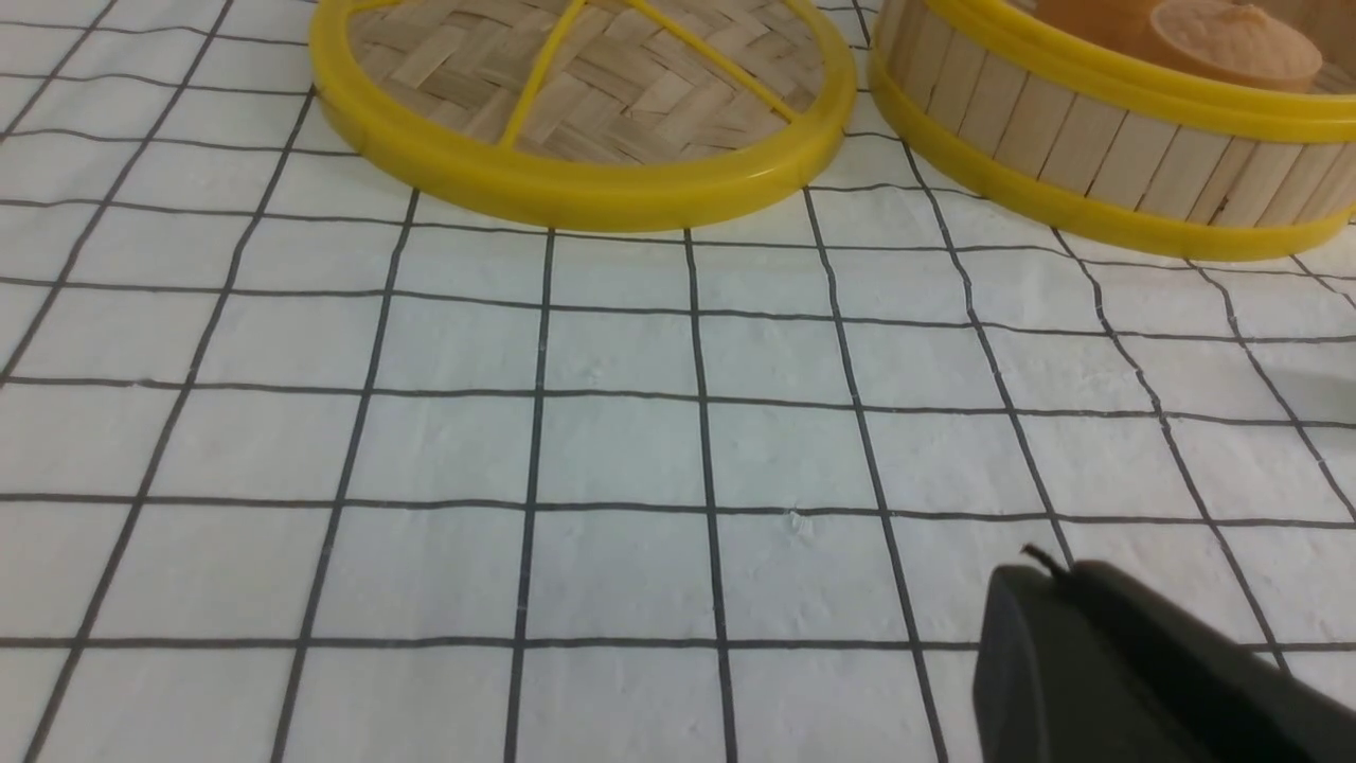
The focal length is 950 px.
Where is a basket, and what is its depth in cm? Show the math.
Pixel: (586, 114)
Edge pixels: (326, 115), (849, 115)
Size in the image = 849 − 326 = 523 px
True size ≈ 20.4 cm
Distance from the camera = focal length × true size ÷ size in the image = 950 × 20.4 ÷ 523 = 37.1 cm
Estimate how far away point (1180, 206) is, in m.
0.363
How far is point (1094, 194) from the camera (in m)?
0.368
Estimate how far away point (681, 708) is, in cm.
22.6
